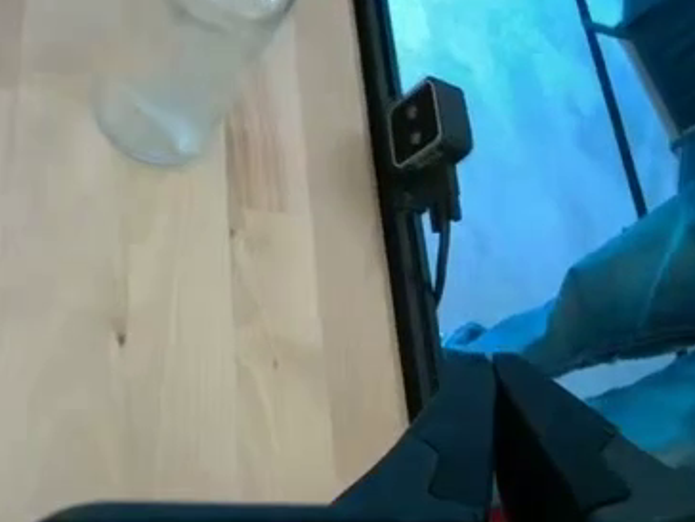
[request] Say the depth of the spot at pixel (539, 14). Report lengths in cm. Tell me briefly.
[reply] The camera is separated from the spot at pixel (539, 14) by 228.2 centimeters.
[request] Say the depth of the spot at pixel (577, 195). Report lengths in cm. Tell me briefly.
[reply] The camera is separated from the spot at pixel (577, 195) by 197.6 centimeters.
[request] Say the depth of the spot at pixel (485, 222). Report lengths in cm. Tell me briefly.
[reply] The camera is separated from the spot at pixel (485, 222) by 167.7 centimeters.
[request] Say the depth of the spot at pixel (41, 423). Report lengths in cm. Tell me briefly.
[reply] The camera is separated from the spot at pixel (41, 423) by 25.2 centimeters.
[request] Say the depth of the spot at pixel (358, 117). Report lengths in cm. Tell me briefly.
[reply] The camera is separated from the spot at pixel (358, 117) by 39.9 centimeters.
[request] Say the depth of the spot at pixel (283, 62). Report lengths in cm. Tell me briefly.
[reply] The camera is separated from the spot at pixel (283, 62) by 38.3 centimeters.
